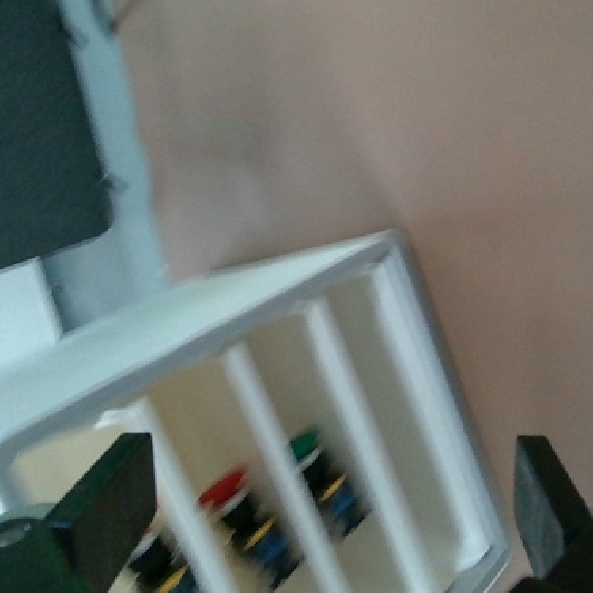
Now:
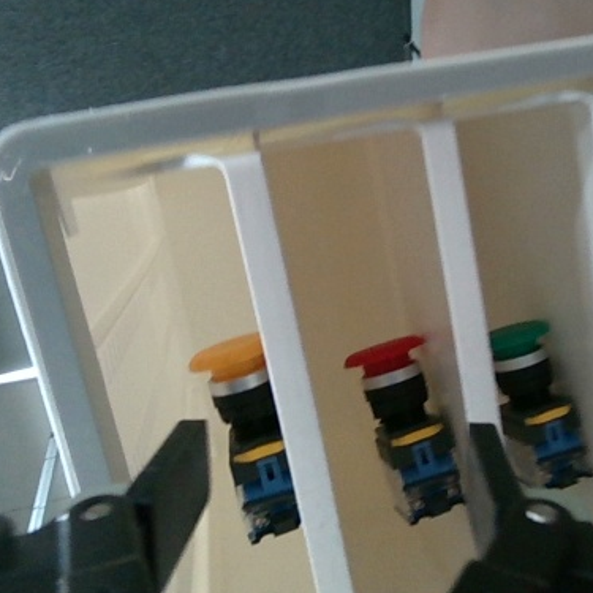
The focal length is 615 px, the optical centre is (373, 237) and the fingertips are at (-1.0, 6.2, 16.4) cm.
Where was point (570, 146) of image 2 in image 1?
[305, 324]
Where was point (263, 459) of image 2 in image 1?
[173, 589]
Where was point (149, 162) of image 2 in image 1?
[79, 425]
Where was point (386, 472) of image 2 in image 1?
[248, 564]
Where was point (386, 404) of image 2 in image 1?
[235, 519]
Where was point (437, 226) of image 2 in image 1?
[248, 399]
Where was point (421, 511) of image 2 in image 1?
[274, 584]
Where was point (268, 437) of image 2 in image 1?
[169, 572]
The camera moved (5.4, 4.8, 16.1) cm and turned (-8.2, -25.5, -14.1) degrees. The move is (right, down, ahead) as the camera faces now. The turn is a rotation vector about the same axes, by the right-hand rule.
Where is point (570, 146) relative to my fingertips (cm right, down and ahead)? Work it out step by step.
Match in image 1: (305, 324)
Lens distortion: small
With the camera's turn undone = (305, 324) rotated by (8.2, 25.5, 14.1) degrees = (575, 252)
Parallax in y = 252 - 146 = 106 px
Pixels from centre = 252 - 237 = 15 px
Depth = (focal length * move down - pixels from centre * move ahead) / parallax = (615 * 4.8 - 15 * 16.1) / 106 = (2952 - 241.5) / 106 = 2710.5 / 106 = 25.6 cm
Right of the camera = (x - centre x) * depth / focal length = (570 - 373) * 25.6 / 615 = 8.2 cm
Down from the camera = (y - centre y) * depth / focal length = (146 - 237) * 25.6 / 615 = -3.8 cm
Offset = (right, down, depth) - fingertips = (8.2, -3.8, 25.6) - (-1.0, 6.2, 16.4) = (9.2, -10.0, 9.2) cm
Between the fingers? no
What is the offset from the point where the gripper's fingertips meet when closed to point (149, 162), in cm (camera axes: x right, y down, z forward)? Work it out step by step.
Match in image 1: (79, 425)
Lens distortion: small
With the camera's turn undone = (79, 425) rotated by (8.2, 25.5, 14.1) degrees = (353, 282)
Parallax in x = 353 - 149 = 204 px
Pixels from centre = 353 - 373 = -20 px
Depth = (focal length * move right - pixels from centre * move ahead) / parallax = (615 * 5.4 - (-20) * 16.1) / 204 = (3321 - (-322)) / 204 = 3643 / 204 = 17.9 cm
Right of the camera = (x - centre x) * depth / focal length = (149 - 373) * 17.9 / 615 = -6.5 cm
Down from the camera = (y - centre y) * depth / focal length = (162 - 237) * 17.9 / 615 = -2.2 cm
Offset = (right, down, depth) - fingertips = (-6.5, -2.2, 17.9) - (-1.0, 6.2, 16.4) = (-5.5, -8.4, 1.5) cm
Between the fingers? no
